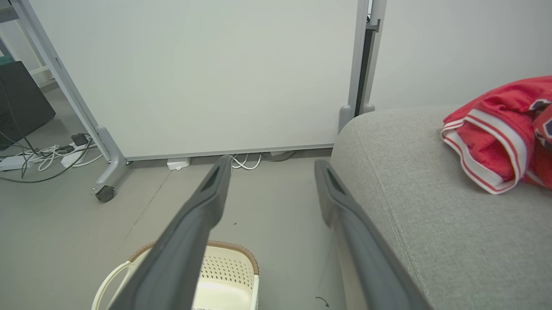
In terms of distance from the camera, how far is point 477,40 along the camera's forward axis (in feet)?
1.935

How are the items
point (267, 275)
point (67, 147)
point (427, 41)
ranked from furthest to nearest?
point (67, 147) → point (427, 41) → point (267, 275)

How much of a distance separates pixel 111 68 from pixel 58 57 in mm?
180

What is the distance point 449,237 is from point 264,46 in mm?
627

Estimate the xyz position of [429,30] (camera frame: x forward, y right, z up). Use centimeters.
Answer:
(58.7, 45.0, 35.6)

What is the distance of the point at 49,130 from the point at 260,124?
175.9 centimetres

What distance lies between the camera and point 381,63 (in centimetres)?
65.1

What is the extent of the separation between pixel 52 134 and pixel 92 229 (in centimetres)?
125.9

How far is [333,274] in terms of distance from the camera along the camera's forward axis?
0.517m

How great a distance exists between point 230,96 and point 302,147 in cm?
34.0

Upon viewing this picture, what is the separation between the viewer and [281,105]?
749 mm

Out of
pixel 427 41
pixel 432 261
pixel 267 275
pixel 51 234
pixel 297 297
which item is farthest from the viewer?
pixel 51 234

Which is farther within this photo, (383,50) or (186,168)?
(186,168)

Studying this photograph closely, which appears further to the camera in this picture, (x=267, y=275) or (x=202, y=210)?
(x=267, y=275)

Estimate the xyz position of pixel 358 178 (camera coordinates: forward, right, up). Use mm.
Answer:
(354, 142, -42)

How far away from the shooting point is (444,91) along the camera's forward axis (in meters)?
0.692

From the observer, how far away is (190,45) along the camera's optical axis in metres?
0.636

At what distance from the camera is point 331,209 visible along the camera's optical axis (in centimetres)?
8.2

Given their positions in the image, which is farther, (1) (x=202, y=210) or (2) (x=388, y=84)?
(2) (x=388, y=84)

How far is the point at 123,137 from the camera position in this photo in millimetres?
846

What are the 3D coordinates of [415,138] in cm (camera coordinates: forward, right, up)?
(35.0, 23.8, 2.4)

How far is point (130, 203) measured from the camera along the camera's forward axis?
0.794 meters

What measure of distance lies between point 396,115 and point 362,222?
436 mm
